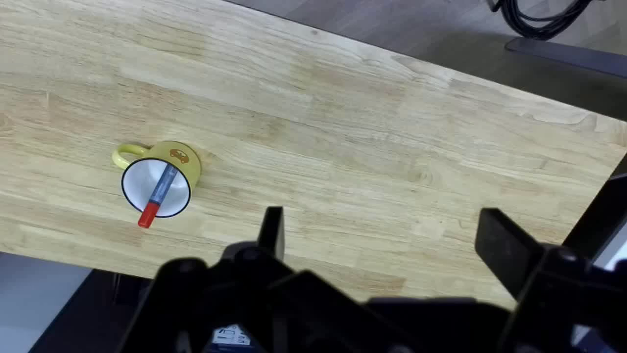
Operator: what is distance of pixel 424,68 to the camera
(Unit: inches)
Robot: 21.1in
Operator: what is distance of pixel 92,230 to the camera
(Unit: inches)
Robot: 25.3in
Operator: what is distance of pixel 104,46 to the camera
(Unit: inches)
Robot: 20.0in
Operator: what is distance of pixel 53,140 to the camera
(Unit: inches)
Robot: 22.3in
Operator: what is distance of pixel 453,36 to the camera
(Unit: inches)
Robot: 54.9in
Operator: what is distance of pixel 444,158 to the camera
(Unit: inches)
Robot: 23.7in
